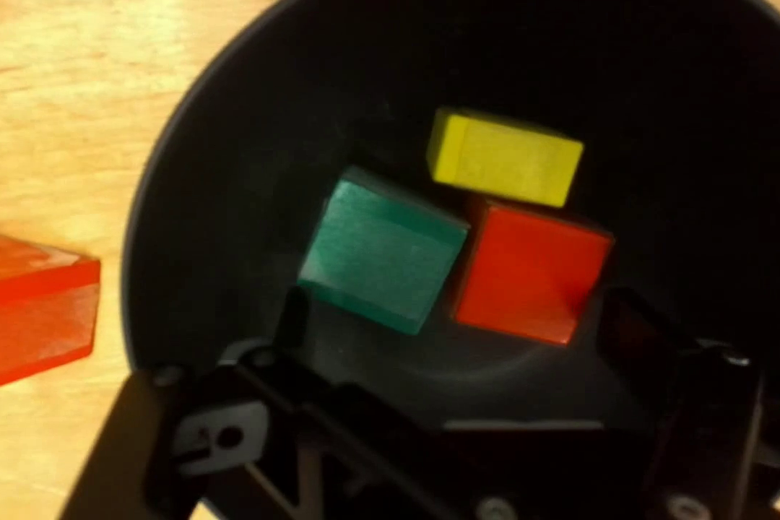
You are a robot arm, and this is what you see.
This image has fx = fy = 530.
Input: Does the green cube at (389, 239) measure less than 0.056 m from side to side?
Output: Yes
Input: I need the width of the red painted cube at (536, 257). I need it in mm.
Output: Approx. 38 mm
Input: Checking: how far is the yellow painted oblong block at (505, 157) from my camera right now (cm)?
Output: Approx. 14.1 cm
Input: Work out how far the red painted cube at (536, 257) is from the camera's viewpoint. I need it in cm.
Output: Approx. 15.0 cm
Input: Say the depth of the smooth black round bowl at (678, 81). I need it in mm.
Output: Approx. 127 mm
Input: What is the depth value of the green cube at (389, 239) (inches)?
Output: Approx. 6.0 in
